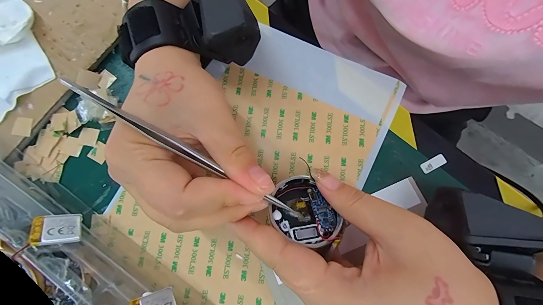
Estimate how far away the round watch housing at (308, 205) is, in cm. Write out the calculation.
Edges: (278, 183), (326, 245)
Actual size ≈ 4.7 cm
Size in pixels = √((326 − 278)² + (245 − 183)²) = 78 px
Focal length ≈ 250 px
Distance from the camera = focal length × actual size / size in pixels = 250 × 4.7 / 78 = 15.1 cm
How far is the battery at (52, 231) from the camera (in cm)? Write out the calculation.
Edges: (29, 231), (81, 227)
Actual size ≈ 3.0 cm
Size in pixels = √((81 − 29)² + (231 − 227)²) = 52 px
Distance from the camera = focal length × actual size / size in pixels = 250 × 3.0 / 52 = 14.4 cm
